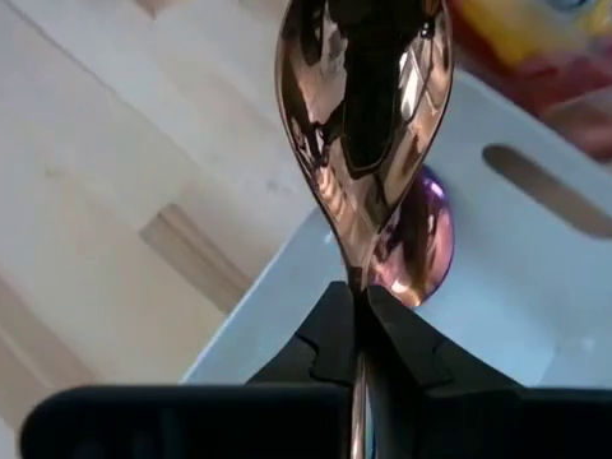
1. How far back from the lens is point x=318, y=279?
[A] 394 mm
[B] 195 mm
B
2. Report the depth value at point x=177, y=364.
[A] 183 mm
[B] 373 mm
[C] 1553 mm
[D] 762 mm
A
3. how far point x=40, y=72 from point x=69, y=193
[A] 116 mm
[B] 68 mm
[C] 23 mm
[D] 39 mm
B
